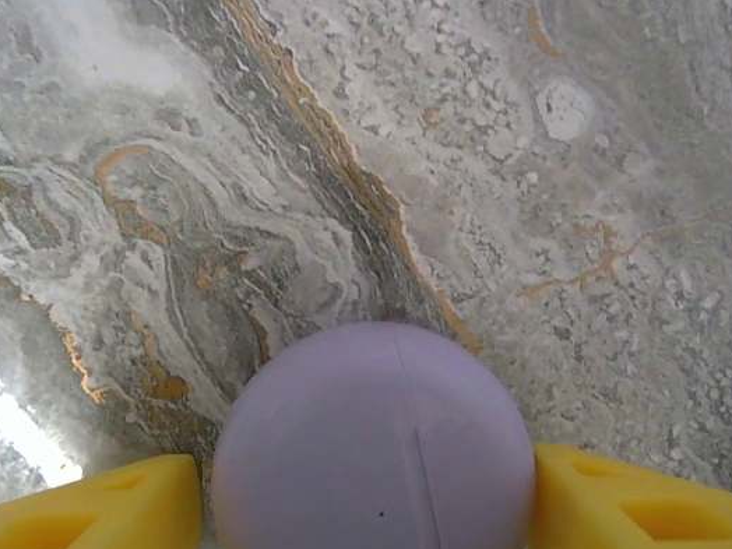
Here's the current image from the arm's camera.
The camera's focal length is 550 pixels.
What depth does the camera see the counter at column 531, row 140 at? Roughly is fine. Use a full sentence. The estimated depth of the counter at column 531, row 140 from the camera is 4 inches.
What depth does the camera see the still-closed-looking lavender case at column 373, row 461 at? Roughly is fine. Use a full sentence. The estimated depth of the still-closed-looking lavender case at column 373, row 461 from the camera is 3 inches.
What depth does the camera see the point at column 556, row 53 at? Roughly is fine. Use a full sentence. The estimated depth of the point at column 556, row 53 from the camera is 4 inches.
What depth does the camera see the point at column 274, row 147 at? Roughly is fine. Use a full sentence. The estimated depth of the point at column 274, row 147 from the camera is 4 inches.
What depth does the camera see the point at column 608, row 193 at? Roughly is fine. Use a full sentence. The estimated depth of the point at column 608, row 193 from the camera is 4 inches.
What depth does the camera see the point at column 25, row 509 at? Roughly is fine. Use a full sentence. The estimated depth of the point at column 25, row 509 from the camera is 3 inches.
